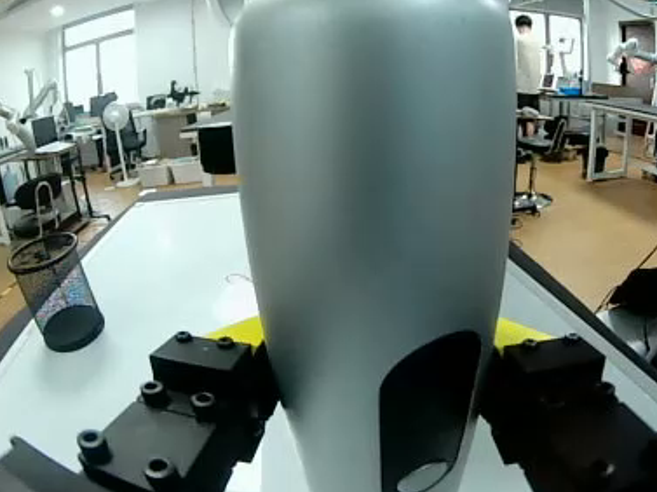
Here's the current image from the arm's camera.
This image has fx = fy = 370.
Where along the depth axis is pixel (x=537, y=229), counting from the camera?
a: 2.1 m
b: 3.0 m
a
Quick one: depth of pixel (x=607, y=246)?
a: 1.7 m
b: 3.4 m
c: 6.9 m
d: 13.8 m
a
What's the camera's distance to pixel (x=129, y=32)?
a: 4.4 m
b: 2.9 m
a
